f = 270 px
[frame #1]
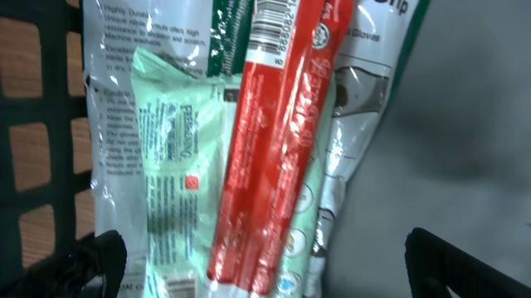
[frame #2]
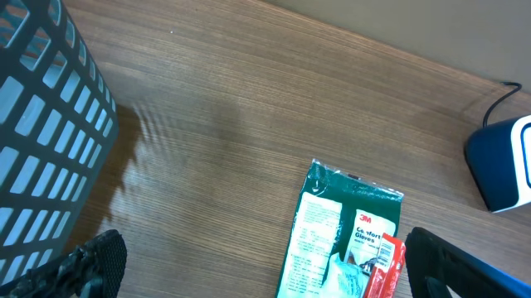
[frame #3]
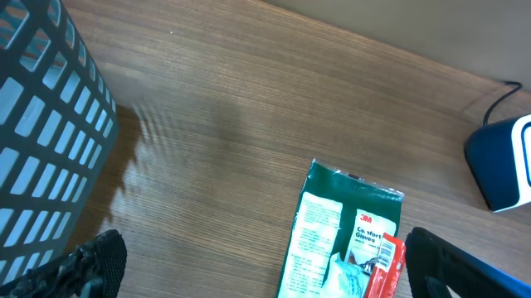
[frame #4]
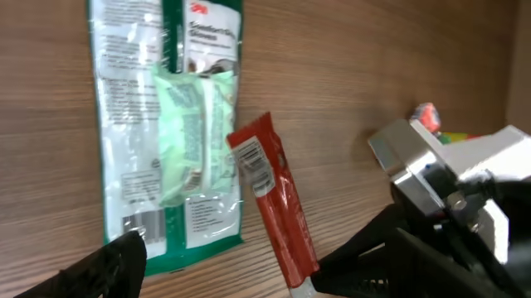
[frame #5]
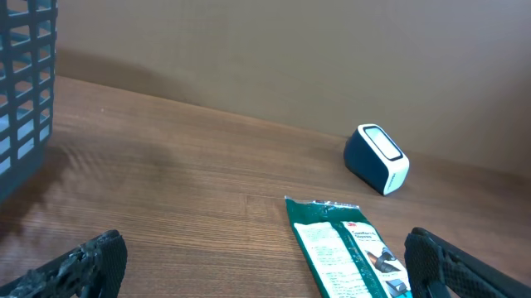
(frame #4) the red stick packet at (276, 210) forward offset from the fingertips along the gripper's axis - 6.0 cm
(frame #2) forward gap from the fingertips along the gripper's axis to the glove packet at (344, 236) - 17.8 cm
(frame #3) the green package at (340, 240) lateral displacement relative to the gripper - Right by 9.2 cm
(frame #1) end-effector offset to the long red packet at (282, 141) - Right by 0.6 cm, up by 3.5 cm, forward by 1.1 cm
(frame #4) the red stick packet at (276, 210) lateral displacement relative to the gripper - Right by 0.7 cm
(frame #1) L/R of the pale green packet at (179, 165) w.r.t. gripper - Left
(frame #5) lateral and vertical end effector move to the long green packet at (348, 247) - Right by 10.2 cm, down by 18.1 cm
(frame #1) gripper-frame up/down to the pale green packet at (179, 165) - Up by 2.2 cm
